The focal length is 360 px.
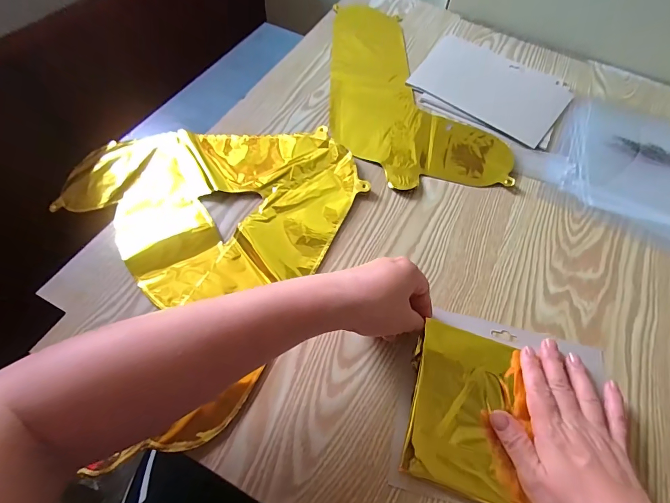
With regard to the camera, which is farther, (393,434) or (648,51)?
(648,51)

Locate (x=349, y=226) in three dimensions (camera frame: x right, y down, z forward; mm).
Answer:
(17, -29, 419)

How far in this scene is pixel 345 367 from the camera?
13.23 inches

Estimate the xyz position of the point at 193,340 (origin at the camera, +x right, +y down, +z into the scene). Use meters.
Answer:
(-0.084, 0.053, 0.214)

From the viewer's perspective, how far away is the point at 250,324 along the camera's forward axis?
0.753 feet

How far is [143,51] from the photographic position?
2.417 ft

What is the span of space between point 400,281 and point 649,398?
27.9 cm

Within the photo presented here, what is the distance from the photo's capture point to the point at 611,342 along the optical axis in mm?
367

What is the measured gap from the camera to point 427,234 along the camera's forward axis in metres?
0.423

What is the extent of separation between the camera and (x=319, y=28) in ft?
2.038

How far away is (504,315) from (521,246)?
0.317 feet

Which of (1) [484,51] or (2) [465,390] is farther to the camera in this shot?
(1) [484,51]

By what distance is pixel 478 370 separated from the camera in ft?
1.092

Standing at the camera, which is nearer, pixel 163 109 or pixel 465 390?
pixel 465 390

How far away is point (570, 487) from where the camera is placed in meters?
0.258

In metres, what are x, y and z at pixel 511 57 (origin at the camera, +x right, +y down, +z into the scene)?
(0.310, -0.340, 0.628)

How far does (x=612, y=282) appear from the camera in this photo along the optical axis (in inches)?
15.96

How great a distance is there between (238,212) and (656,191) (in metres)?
0.552

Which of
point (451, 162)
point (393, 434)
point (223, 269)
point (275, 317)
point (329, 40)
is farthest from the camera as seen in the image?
point (329, 40)

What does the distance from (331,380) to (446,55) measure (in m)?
0.569

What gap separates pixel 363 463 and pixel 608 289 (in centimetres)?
32.8

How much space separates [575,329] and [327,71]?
49.3 cm

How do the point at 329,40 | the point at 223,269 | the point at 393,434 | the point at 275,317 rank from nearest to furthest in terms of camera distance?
the point at 275,317, the point at 393,434, the point at 223,269, the point at 329,40
